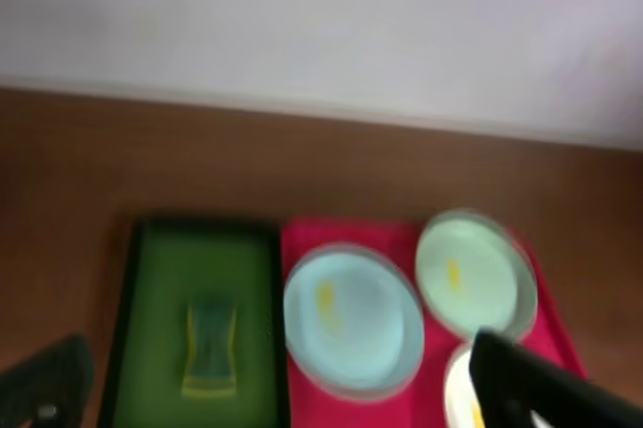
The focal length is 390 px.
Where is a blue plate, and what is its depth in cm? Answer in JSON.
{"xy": [352, 321], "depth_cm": 50.3}
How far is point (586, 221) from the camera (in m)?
0.70
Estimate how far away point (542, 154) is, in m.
0.79
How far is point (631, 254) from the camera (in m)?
0.68
